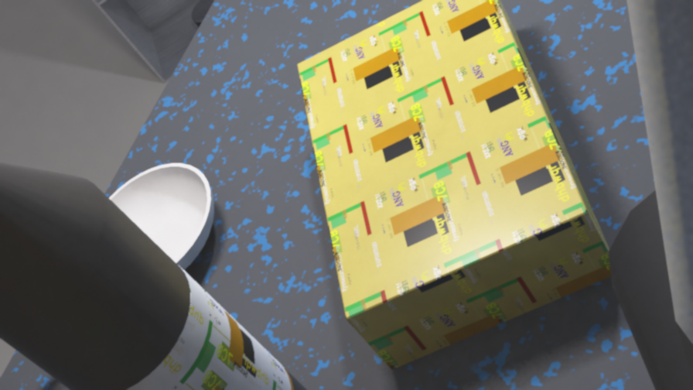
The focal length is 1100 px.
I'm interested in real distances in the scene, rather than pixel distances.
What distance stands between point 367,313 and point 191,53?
44.2cm

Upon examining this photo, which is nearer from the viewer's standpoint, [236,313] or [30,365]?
[236,313]

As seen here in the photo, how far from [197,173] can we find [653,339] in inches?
20.06

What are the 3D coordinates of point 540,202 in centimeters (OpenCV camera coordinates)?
(11.2, 0.4, 63.6)

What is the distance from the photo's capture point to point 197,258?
0.844m

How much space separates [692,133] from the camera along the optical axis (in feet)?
0.946

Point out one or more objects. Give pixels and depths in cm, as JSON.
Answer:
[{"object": "box", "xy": [444, 179], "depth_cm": 68.2}]

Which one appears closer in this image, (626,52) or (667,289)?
(667,289)

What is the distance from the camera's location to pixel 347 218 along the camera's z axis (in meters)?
0.700

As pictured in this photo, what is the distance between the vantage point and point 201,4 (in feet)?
7.972

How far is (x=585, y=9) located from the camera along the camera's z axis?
809 mm

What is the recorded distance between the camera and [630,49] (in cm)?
76.5

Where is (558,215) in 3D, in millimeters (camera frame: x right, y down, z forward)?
(120, 12, 625)

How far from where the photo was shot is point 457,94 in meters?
0.721

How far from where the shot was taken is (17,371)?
86.2 cm

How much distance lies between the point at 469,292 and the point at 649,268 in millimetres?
249

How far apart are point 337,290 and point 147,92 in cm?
171.8

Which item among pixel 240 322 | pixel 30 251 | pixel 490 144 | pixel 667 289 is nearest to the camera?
pixel 667 289
